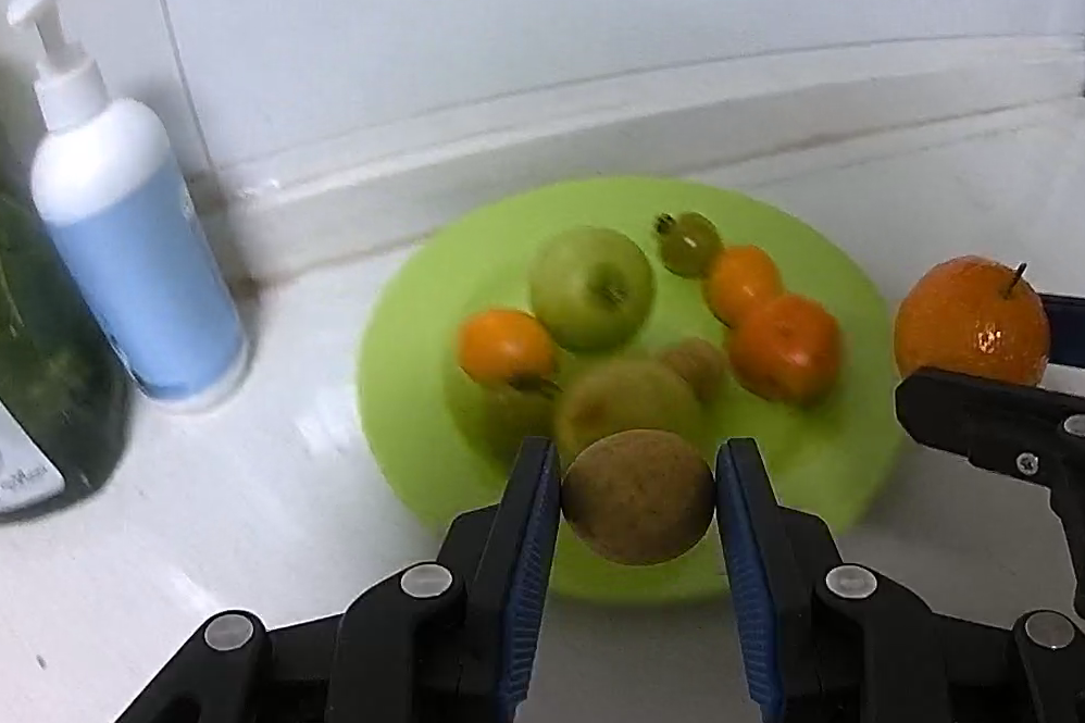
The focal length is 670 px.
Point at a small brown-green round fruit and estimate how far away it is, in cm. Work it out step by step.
Position in the image: (641, 493)
Endpoints: (638, 429), (638, 564)
Size in the image = 564 - 429 = 135 px
True size ~ 2.5 cm
Depth = focal length * true size / size in the image = 670 * 2.5 / 135 = 12.4 cm
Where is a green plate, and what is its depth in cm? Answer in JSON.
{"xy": [828, 459], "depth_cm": 23.0}
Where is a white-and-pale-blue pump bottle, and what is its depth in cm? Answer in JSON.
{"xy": [103, 179], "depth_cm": 17.1}
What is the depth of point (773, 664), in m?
0.071
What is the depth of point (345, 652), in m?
0.063
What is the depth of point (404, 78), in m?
0.297
